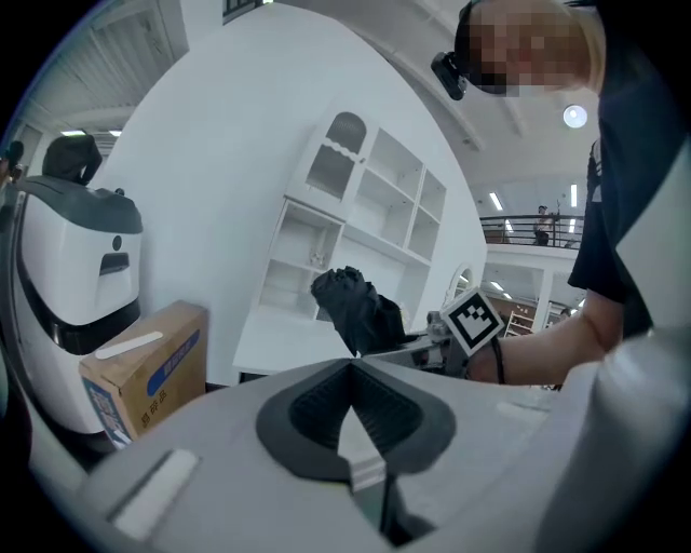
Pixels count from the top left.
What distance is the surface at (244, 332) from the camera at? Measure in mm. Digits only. 452
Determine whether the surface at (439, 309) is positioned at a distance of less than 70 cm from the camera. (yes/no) no
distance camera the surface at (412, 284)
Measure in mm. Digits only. 1133
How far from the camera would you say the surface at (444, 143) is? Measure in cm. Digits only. 132.7
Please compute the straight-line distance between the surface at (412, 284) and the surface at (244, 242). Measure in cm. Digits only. 109.5
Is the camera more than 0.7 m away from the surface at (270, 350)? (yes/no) no
